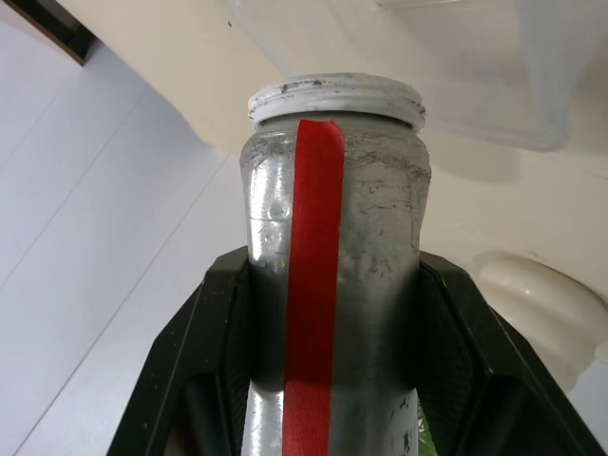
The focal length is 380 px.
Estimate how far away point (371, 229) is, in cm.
7.2
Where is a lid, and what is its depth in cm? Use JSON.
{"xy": [355, 92], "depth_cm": 7.3}
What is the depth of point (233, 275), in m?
0.08
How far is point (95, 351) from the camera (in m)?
0.73
